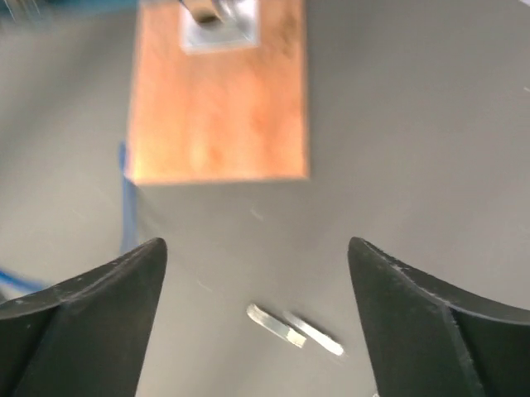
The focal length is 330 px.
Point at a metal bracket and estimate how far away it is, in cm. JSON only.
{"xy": [216, 25], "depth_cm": 42.0}
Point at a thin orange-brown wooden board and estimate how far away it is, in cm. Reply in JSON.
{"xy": [218, 116], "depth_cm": 40.4}
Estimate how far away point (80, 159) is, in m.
0.435
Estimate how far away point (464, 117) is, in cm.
37.2
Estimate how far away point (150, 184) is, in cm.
41.4
